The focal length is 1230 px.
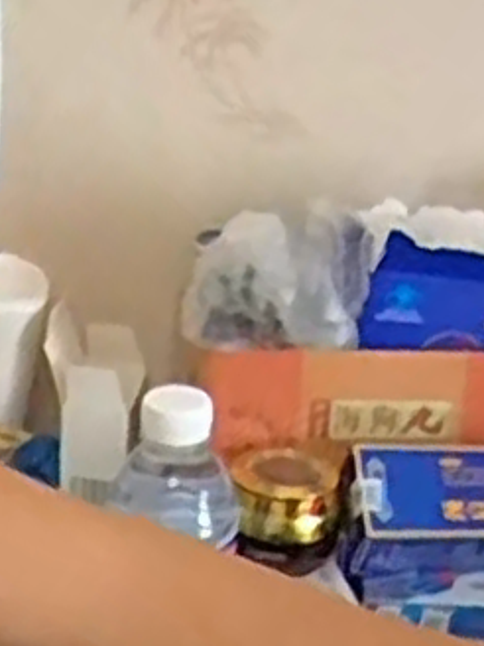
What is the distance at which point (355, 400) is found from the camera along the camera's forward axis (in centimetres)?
71.2

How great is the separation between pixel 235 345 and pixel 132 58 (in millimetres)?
198

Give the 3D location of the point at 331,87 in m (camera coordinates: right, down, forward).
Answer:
(0.058, -0.150, 0.795)

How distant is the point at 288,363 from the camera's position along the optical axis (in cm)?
69.4

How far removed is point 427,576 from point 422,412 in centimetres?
10.1

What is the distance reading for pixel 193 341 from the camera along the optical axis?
0.69 m

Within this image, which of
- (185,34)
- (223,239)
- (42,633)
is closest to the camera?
(42,633)

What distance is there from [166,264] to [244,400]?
142 millimetres

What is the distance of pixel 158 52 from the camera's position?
29.90 inches

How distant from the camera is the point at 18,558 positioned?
0.877 feet

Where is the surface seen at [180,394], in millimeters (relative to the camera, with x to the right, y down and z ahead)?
(-28, 33, 563)

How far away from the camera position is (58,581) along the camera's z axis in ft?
0.88

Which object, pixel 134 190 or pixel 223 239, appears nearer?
pixel 223 239

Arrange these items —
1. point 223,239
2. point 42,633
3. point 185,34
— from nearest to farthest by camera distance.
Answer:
1. point 42,633
2. point 223,239
3. point 185,34

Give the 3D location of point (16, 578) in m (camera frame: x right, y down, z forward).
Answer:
(-0.048, 0.055, 0.266)

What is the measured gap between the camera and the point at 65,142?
2.574 feet

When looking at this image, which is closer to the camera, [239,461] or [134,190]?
[239,461]

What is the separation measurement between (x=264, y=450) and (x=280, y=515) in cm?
5.0

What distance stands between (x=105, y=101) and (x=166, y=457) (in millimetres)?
295

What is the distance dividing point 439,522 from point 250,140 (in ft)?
0.90

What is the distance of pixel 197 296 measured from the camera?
0.68 meters

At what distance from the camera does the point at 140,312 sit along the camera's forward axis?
81.2 centimetres
